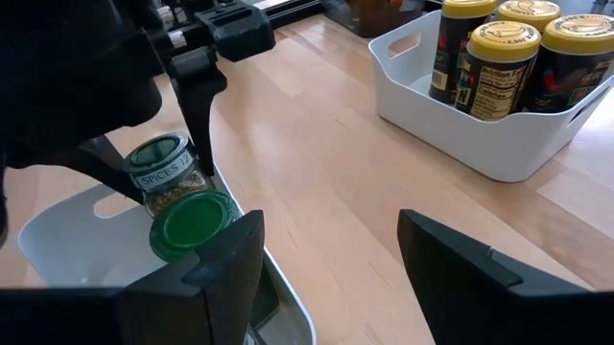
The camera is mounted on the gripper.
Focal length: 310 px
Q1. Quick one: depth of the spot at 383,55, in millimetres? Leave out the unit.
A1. 353

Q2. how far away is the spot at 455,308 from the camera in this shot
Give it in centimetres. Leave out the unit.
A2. 7.6

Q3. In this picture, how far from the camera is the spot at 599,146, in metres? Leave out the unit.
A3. 0.294

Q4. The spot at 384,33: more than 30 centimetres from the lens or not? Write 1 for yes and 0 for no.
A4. 1

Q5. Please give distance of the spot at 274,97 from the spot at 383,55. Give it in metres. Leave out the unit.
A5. 0.161

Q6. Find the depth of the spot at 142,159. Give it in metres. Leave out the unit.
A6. 0.186

